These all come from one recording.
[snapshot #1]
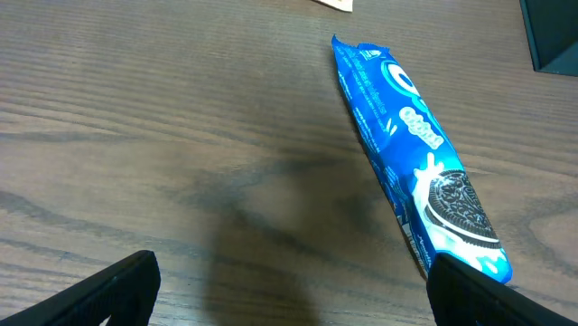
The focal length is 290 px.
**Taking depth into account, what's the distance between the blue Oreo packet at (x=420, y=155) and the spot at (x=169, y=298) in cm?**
Approx. 17.0 cm.

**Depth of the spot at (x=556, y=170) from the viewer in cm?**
Approx. 21.2 cm.

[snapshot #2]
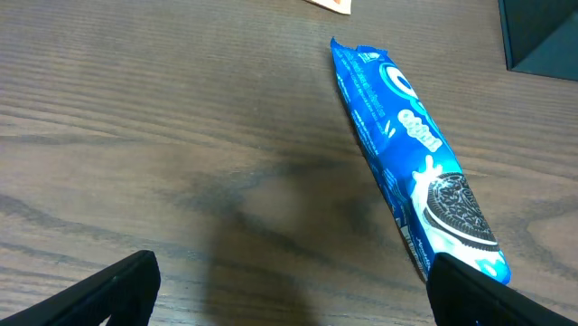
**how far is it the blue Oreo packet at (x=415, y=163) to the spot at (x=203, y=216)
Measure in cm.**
Approx. 13.6 cm.

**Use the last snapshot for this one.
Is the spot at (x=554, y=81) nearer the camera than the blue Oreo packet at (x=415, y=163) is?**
Nope.

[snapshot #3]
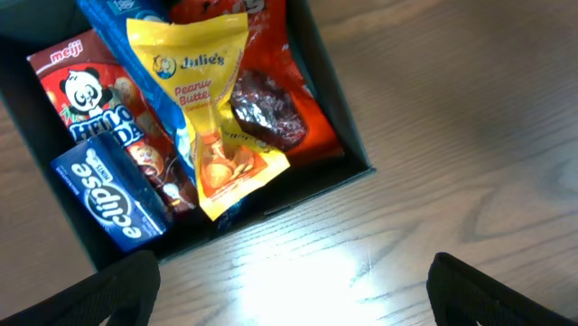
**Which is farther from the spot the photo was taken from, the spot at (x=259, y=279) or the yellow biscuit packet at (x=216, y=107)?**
The spot at (x=259, y=279).

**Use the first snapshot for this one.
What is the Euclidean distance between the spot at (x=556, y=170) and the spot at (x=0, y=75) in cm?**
Approx. 42.4 cm.

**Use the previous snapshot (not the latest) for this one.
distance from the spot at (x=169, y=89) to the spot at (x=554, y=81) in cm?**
Approx. 31.5 cm.

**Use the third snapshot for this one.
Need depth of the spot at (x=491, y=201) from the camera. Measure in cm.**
Approx. 28.6 cm.

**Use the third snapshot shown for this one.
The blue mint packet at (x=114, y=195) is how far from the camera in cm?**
Approx. 19.0 cm.

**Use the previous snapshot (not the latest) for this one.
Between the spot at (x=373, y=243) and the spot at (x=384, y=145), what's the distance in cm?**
Approx. 6.3 cm.

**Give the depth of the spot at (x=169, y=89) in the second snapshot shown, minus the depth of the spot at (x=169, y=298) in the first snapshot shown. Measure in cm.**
5.2 cm.

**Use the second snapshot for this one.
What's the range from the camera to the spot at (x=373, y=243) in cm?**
Approx. 19.0 cm.

